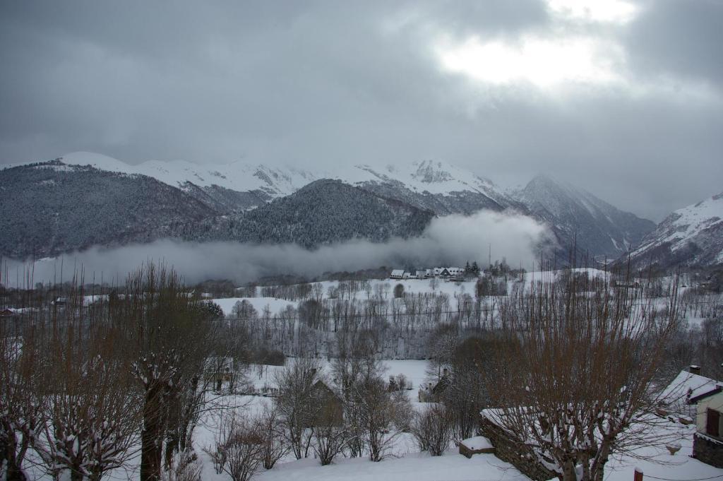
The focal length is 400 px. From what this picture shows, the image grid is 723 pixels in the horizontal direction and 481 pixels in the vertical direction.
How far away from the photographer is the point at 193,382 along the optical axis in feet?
69.9

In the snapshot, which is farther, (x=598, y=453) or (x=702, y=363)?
(x=702, y=363)

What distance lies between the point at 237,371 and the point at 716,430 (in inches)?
1397

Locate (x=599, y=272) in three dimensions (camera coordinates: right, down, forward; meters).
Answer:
(6.80, 0.91, 11.48)

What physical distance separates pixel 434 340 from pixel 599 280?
6805cm

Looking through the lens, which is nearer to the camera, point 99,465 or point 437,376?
point 99,465

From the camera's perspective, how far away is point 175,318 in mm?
17812

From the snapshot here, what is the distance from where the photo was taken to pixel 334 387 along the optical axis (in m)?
39.3

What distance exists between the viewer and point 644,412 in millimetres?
9547

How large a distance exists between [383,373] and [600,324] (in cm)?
5037

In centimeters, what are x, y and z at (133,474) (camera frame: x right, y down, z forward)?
(-975, 997, 1717)

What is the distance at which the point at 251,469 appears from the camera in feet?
62.5

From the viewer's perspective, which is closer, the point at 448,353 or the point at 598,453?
the point at 598,453

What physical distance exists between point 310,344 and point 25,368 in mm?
69347

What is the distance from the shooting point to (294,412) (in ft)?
84.8

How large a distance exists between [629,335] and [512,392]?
312cm

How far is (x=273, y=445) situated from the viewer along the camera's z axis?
2384 centimetres

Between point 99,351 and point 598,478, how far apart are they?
13.4m

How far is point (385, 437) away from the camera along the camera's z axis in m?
30.1

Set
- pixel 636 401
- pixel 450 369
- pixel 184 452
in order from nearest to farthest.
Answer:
pixel 636 401, pixel 184 452, pixel 450 369

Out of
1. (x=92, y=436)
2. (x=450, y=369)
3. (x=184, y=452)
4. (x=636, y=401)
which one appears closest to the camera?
(x=636, y=401)

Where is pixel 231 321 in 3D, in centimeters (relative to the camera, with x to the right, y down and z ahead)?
(-2157, 1352, 6700)

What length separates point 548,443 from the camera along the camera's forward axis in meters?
9.49
